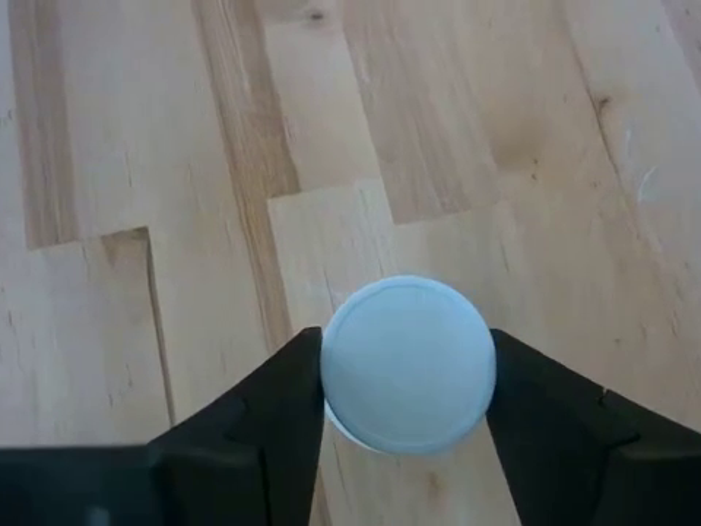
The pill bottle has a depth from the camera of 9.3 cm.
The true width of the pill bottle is 3.4 cm.
